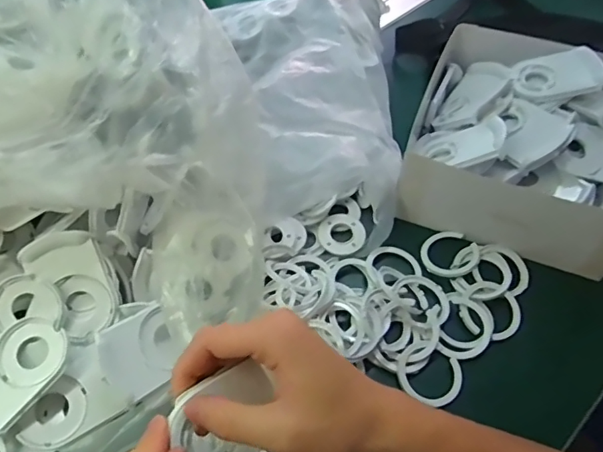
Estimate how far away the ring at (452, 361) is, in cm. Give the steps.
Endpoints: (396, 374), (462, 374)
Real span ≈ 5.2 cm
Span in the image = 462 − 396 = 66 px
Focal length ≈ 500 px
Depth = focal length × real span / span in the image = 500 × 5.2 / 66 = 39.4 cm
